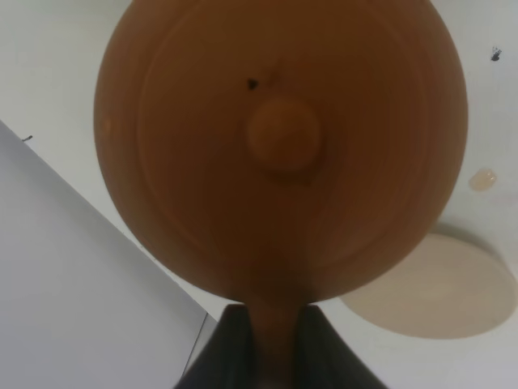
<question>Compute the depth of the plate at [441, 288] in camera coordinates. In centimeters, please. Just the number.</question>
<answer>27.0</answer>
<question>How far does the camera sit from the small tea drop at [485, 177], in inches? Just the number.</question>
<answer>8.8</answer>
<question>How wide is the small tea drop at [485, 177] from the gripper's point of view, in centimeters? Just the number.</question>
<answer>1.2</answer>
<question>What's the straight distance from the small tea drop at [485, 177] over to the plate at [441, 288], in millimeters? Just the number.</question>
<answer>75</answer>
